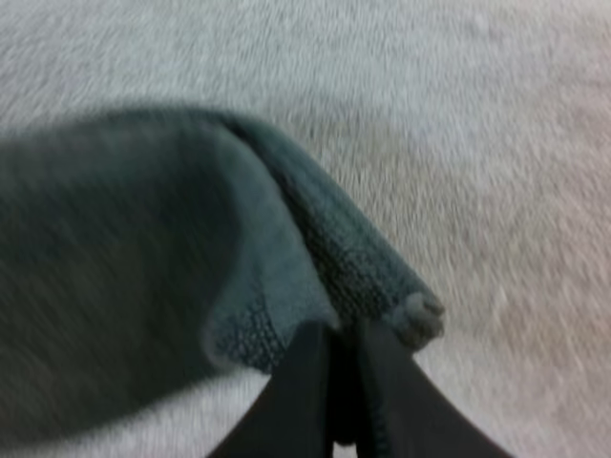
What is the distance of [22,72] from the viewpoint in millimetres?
327

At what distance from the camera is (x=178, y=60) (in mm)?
303

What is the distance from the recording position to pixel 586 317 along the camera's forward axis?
0.810 feet

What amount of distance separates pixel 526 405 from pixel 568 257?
0.217 feet

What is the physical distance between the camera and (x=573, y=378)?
246 millimetres

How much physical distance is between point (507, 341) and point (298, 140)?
13.3cm

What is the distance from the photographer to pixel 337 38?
0.934 feet

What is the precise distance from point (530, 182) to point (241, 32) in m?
0.160

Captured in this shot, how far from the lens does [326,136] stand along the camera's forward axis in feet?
0.919

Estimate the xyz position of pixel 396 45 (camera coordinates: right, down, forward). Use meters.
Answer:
(0.040, -0.092, 0.278)

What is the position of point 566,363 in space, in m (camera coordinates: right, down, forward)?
(0.107, 0.053, 0.247)

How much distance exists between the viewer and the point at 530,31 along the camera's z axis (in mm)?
268

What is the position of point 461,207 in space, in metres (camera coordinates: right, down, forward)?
(0.067, -0.014, 0.263)

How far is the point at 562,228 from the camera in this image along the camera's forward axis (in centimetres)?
25.4

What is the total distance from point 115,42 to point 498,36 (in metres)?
0.196

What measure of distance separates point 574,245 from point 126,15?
0.253m

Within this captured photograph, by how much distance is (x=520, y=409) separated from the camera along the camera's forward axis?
0.251 metres

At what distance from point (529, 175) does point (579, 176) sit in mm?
20
